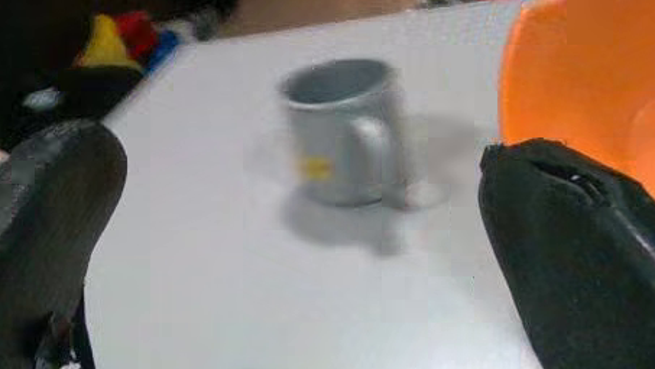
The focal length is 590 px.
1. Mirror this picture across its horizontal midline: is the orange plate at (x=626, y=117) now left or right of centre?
right
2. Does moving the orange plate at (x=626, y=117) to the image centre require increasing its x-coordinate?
no
